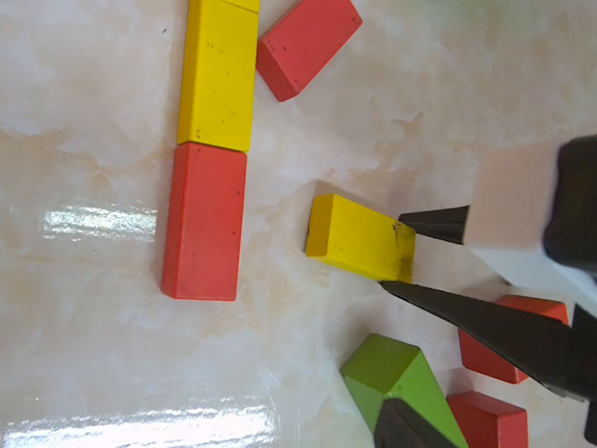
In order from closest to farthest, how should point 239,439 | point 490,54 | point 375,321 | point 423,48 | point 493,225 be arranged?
point 493,225 → point 239,439 → point 375,321 → point 423,48 → point 490,54

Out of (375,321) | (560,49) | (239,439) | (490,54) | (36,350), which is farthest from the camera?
(560,49)

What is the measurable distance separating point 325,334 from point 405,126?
123 millimetres

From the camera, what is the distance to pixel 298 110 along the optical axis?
0.211 meters

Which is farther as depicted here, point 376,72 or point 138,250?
point 376,72

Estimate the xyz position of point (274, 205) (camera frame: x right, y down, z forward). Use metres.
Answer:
(-0.014, -0.009, 0.202)

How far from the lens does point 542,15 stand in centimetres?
35.4

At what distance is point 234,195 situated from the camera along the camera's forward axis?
0.562 feet

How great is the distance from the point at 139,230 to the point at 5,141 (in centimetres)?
6.1

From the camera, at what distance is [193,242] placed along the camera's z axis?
0.523 ft

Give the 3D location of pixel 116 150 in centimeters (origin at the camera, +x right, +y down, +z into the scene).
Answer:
(-7.4, -2.8, 15.1)

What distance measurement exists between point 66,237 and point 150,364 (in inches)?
2.39

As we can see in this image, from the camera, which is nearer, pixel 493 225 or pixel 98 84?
pixel 493 225

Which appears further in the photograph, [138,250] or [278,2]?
[278,2]

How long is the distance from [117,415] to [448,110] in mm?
249

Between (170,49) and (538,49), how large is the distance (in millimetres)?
295

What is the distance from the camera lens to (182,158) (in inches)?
6.32

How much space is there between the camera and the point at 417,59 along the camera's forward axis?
0.879ft

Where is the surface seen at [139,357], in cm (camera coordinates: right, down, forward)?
(-6.5, 5.1, 16.0)

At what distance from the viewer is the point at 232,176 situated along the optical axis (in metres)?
0.171

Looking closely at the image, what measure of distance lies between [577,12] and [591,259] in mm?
371

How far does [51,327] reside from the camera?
137 millimetres

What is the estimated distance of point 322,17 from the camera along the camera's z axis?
0.202 m
